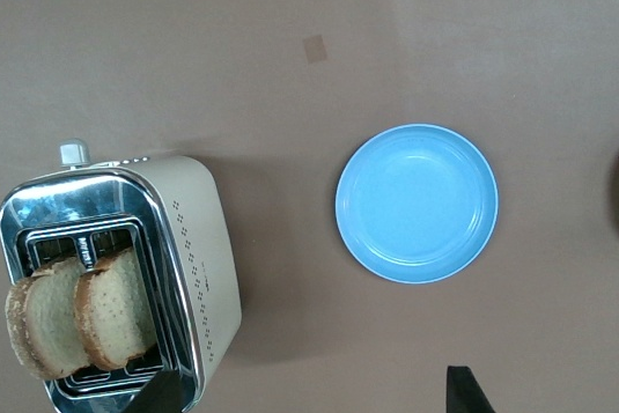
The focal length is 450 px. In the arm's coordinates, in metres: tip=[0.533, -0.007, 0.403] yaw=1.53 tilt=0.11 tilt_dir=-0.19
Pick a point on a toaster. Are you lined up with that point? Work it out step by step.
Toaster: at (197, 260)
Where the gripper would land: (341, 195)
Gap right in the image ≈ -0.142 m
Gap up in the image ≈ -0.043 m
Image right, in the arm's axes = (cos(yaw), sin(yaw)) = (cos(1.53), sin(1.53)) = (0.041, 0.999)
Image up, in the arm's axes = (-sin(yaw), cos(yaw)) = (-0.999, 0.041)
Move = gap right × image right + gap up × image up = -0.142 × (0.041, 0.999) + (-0.043) × (-0.999, 0.041) = (0.037, -0.144) m
Target = tip + move = (0.533, -0.007) + (0.037, -0.144) = (0.570, -0.151) m
Distance to move = √(0.037² + (-0.144)²) = 0.149 m
Lined up (within 0.02 m)? 0.149 ≥ 0.02, so no
